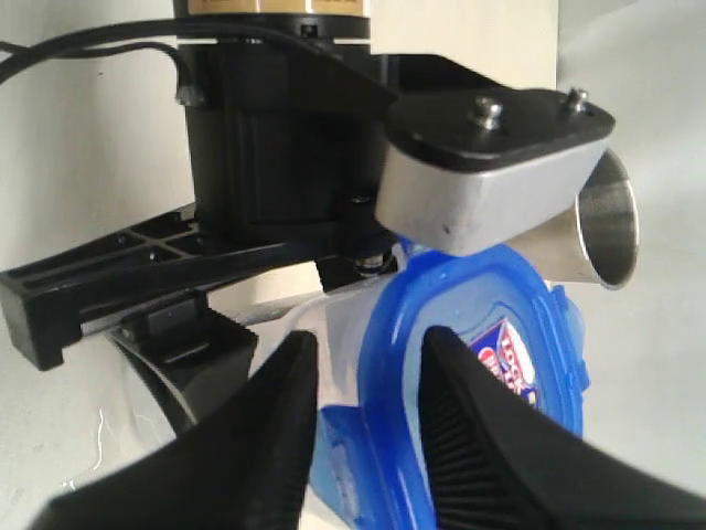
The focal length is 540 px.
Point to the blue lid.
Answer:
[485, 353]

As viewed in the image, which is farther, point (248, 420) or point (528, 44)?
point (528, 44)

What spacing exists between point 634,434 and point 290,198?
0.447 meters

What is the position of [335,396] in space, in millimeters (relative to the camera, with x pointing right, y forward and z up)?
(-4, 123, -35)

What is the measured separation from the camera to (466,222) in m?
0.099

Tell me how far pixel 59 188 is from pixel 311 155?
0.464 ft

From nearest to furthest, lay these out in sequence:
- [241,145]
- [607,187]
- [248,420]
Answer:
[248,420] → [241,145] → [607,187]

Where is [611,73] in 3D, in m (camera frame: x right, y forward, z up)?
(0.250, 0.530, 0.163)

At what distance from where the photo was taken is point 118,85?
0.243 m

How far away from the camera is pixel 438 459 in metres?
0.100

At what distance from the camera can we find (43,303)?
11.1 cm

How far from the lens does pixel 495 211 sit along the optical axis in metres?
0.101

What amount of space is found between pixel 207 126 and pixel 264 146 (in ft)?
0.056

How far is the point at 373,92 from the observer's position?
0.394 feet

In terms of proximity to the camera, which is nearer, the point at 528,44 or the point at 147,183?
the point at 147,183

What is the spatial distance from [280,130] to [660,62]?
48.7 cm

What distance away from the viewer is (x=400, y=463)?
0.114 meters

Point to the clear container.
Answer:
(314, 331)

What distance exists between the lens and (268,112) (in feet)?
0.426
